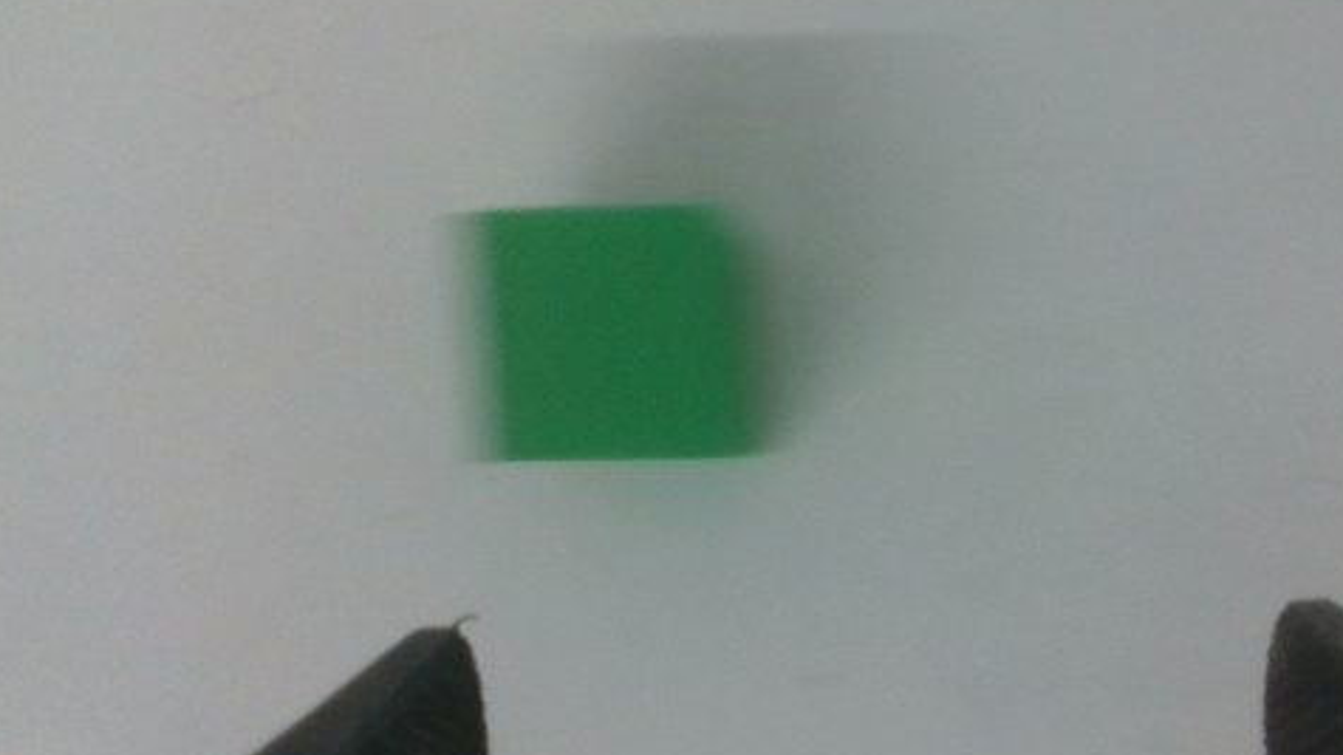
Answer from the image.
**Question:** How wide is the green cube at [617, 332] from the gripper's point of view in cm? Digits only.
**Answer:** 5

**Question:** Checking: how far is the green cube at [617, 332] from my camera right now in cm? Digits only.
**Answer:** 24

